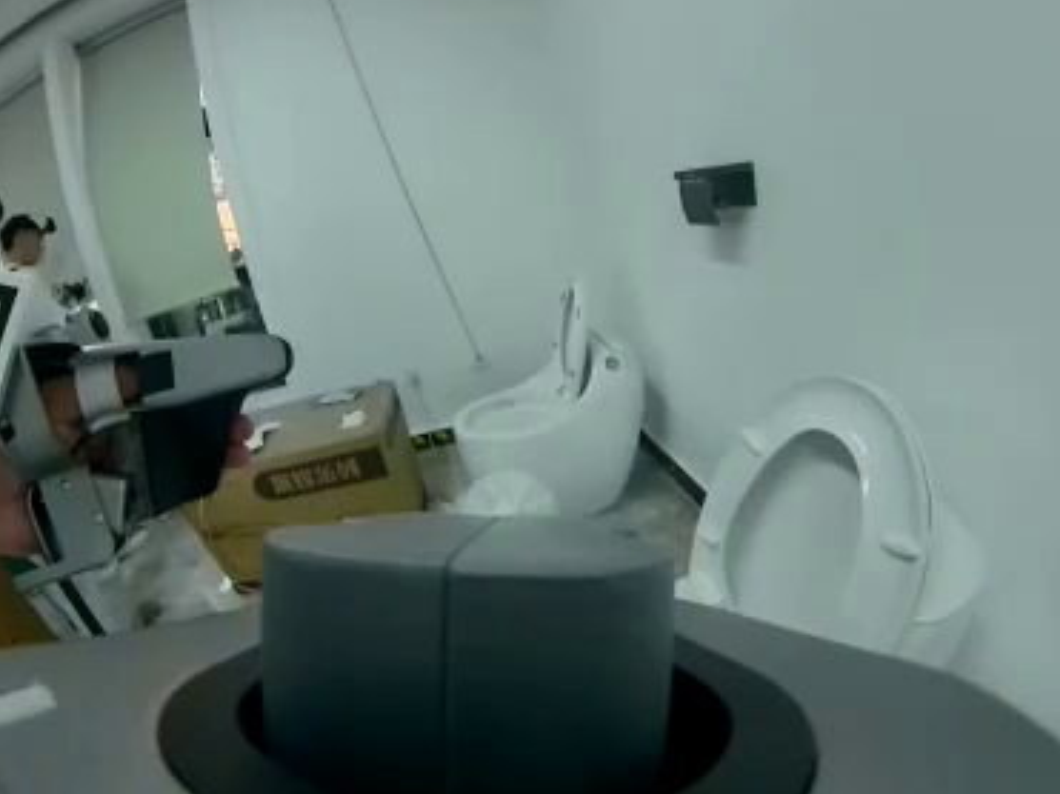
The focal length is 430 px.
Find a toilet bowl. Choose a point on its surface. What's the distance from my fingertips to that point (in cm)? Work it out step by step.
Where the fingertips would meet: pixel (466, 577), depth ≈ 10.7 cm
Toilet bowl: pixel (564, 426), depth ≈ 132.5 cm
Ahead = object depth − fingertip depth = 132.5 − 10.7 = 121.8 cm
Right of the fingertips ≈ 23.0 cm
Down from the fingertips ≈ 11.1 cm
Straight-line distance = √(ahead² + right² + down²) = √(121.8² + 23.0² + 11.1²) = 124.4 cm
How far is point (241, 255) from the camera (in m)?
1.913
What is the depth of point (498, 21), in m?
1.635
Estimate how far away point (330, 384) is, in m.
2.108
